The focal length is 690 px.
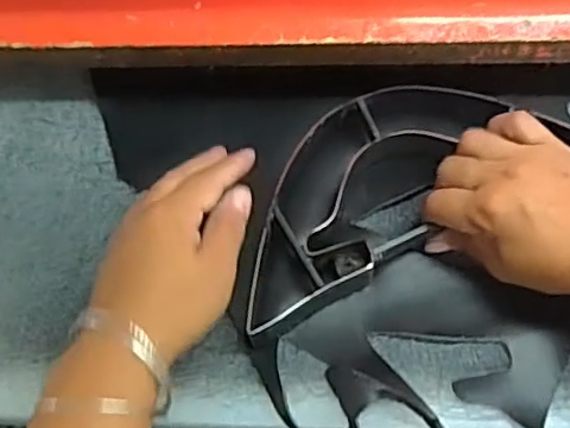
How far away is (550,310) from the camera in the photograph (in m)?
0.431

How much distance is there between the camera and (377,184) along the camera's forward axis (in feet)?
1.582

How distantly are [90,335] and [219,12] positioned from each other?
9.07 inches

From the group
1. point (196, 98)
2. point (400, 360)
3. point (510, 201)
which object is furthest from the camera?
point (196, 98)

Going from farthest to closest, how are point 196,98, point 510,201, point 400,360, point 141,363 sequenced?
1. point 196,98
2. point 400,360
3. point 510,201
4. point 141,363

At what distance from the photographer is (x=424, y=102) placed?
531 millimetres

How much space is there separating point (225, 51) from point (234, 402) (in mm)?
231

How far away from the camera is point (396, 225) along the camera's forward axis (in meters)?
0.469

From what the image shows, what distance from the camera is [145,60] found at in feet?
1.560

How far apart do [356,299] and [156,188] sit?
146 millimetres

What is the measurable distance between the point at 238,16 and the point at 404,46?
0.112m

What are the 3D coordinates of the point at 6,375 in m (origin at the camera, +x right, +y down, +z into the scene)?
(-0.176, 0.102, 0.443)

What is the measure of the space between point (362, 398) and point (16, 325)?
0.229 meters

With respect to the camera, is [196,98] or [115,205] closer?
[115,205]

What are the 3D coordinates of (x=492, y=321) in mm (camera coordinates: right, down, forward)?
(131, 68, 433)

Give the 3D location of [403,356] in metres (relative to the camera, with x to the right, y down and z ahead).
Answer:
(0.073, 0.088, 0.429)

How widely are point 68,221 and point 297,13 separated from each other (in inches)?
8.31

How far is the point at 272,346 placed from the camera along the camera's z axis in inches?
16.78

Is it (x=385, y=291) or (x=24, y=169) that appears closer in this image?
(x=385, y=291)

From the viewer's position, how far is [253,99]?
55.5 centimetres

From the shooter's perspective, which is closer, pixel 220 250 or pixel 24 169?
pixel 220 250

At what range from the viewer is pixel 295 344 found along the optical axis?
438mm

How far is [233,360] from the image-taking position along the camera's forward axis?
1.432 feet
